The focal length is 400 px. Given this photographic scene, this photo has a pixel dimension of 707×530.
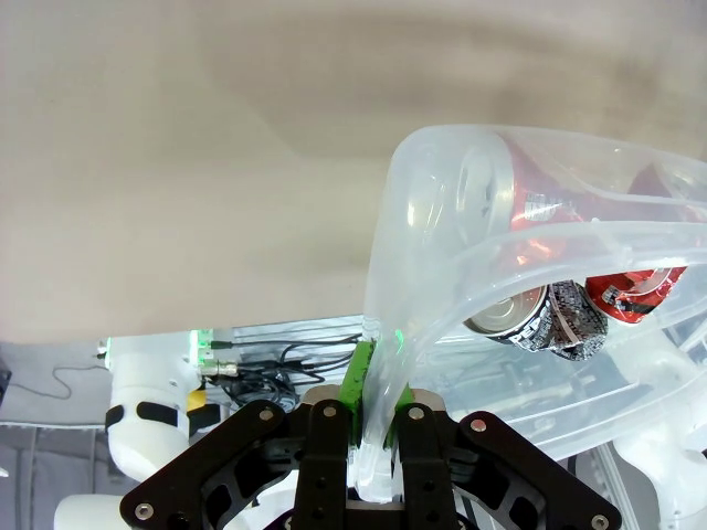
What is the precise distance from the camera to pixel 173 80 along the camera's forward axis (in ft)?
0.69

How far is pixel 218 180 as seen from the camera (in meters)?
0.28

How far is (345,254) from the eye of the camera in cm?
35.9

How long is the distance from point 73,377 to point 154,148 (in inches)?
94.89

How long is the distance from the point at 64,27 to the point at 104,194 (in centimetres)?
13.2

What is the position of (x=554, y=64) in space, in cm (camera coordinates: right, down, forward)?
(15.0, -15.4, 24.6)

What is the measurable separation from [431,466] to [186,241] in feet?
0.92

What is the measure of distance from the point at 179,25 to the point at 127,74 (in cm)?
4.6

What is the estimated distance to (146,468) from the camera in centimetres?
39.8

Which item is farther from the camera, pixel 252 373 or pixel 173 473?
pixel 252 373

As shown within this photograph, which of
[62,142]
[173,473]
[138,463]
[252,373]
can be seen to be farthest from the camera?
[252,373]

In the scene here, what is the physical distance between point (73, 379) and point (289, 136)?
8.184ft

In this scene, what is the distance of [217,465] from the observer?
0.09m

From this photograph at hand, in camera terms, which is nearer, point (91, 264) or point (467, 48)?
point (467, 48)

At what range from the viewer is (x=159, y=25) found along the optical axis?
18.4 centimetres

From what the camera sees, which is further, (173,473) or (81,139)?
(81,139)

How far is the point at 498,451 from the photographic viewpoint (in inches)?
3.86

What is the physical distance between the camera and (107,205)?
266 mm

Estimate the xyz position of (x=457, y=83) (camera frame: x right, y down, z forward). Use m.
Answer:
(0.072, -0.130, 0.252)

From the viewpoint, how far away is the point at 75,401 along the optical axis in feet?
7.05

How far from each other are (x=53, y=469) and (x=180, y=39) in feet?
11.59

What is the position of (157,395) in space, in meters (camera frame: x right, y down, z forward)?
(-0.254, 0.162, 0.459)

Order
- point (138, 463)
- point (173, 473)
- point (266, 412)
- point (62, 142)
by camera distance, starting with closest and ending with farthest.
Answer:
1. point (173, 473)
2. point (266, 412)
3. point (62, 142)
4. point (138, 463)
